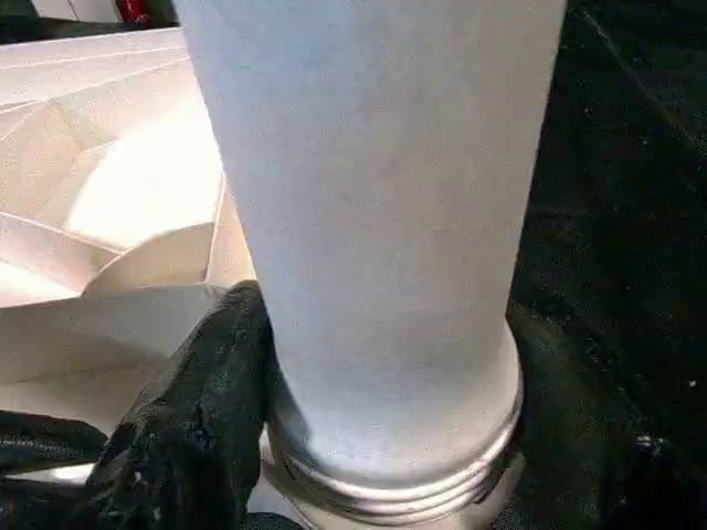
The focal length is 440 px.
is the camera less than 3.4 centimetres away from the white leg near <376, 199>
No
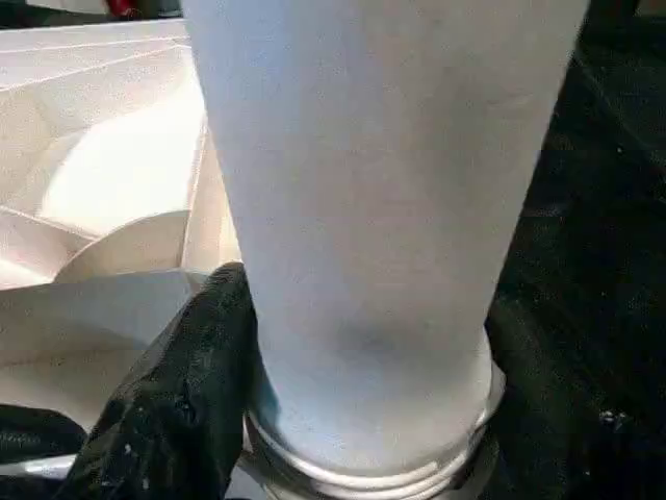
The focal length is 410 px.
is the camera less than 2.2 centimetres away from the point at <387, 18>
No
